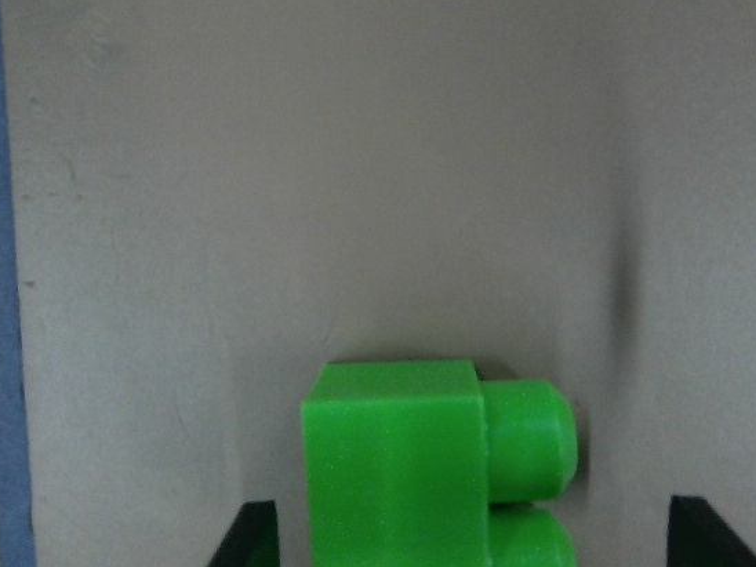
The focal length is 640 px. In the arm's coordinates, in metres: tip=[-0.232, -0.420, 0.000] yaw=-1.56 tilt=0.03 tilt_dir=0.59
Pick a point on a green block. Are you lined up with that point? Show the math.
Green block: at (417, 444)
Going straight down, the gripper lands at: (470, 518)
Gap right in the picture ≈ -0.012 m
Gap up in the picture ≈ 0.028 m
Picture right, in the arm's axes = (cos(yaw), sin(yaw)) = (cos(-1.56), sin(-1.56)) = (0.011, -1.000)
Picture up, in the arm's axes = (-sin(yaw), cos(yaw)) = (1.000, 0.011)
Move = gap right * picture right + gap up * picture up = -0.012 * (0.011, -1.000) + 0.028 * (1.000, 0.011) = (0.028, 0.012) m
New position = tip + move = (-0.232, -0.420) + (0.028, 0.012) = (-0.204, -0.408) m
Length of the move = sqrt(0.028^2 + 0.012^2) = 0.030 m
Lined up (within 0.02 m)? 0.030 >= 0.02, so no
